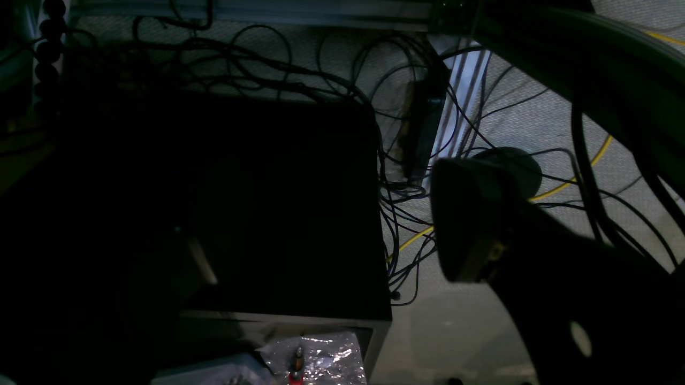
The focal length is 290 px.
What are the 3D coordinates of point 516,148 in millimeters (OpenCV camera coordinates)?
(402, -111, 691)

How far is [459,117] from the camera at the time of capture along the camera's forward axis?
0.610 metres

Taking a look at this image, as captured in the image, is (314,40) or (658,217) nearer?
(314,40)

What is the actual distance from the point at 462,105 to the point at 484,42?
18.4cm

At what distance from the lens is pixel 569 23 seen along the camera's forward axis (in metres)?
0.243

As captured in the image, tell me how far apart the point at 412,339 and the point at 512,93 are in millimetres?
979

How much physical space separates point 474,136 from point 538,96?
14.9cm

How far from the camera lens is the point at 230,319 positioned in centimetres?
26.3

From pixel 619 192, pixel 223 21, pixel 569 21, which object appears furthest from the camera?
pixel 619 192

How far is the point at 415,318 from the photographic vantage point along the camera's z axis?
3.572 ft

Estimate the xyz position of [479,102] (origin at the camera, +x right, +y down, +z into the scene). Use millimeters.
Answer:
(284, -202, 630)

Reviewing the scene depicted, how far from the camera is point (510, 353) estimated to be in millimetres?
1229

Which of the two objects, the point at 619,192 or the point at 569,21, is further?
the point at 619,192

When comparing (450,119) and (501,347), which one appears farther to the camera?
(501,347)

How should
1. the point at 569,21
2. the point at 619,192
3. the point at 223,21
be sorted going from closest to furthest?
1. the point at 569,21
2. the point at 223,21
3. the point at 619,192

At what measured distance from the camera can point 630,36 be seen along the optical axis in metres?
0.194

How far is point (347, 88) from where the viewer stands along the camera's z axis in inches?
24.56

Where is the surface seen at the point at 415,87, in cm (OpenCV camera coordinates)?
(14.1, -22.7, 61.2)

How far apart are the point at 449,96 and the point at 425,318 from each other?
843 millimetres

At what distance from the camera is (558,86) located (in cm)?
26.1

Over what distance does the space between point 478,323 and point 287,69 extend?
1.101 meters

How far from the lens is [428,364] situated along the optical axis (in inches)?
50.89

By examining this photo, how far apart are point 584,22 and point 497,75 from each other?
399mm
